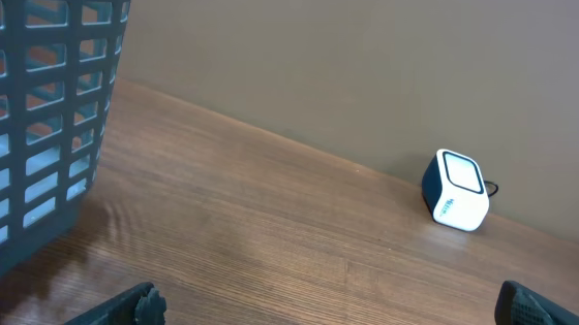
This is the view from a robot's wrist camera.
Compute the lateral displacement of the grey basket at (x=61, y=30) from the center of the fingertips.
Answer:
I'd say 5.9 inches to the left.
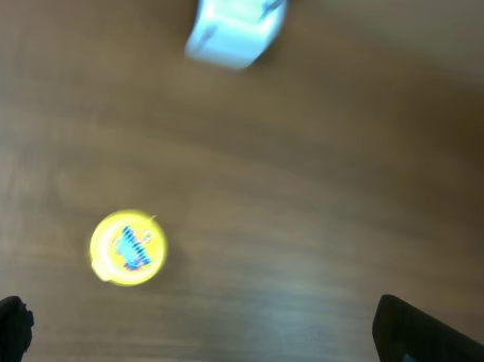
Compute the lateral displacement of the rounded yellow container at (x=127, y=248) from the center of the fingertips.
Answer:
I'd say 2.2 inches to the left.
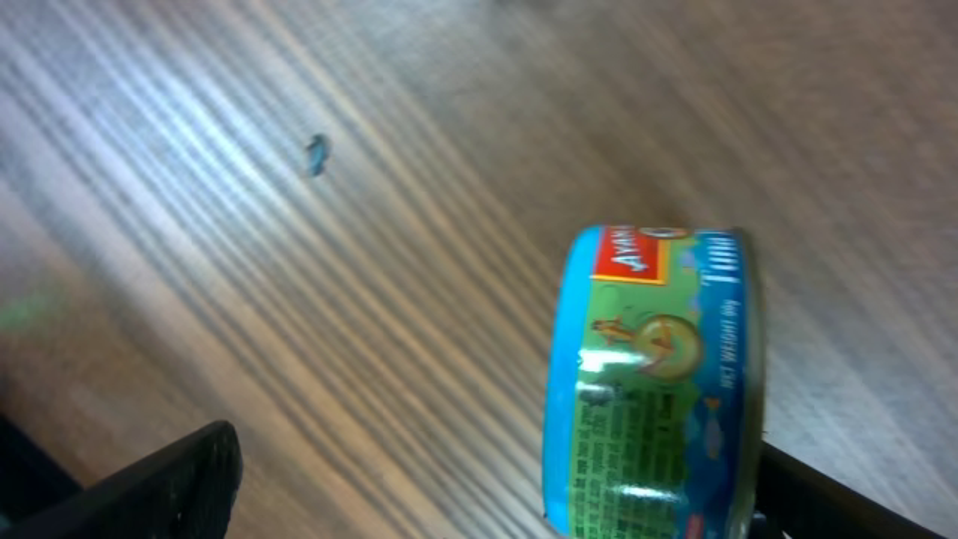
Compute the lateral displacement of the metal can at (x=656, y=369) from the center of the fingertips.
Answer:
I'd say 1.1 inches to the right.
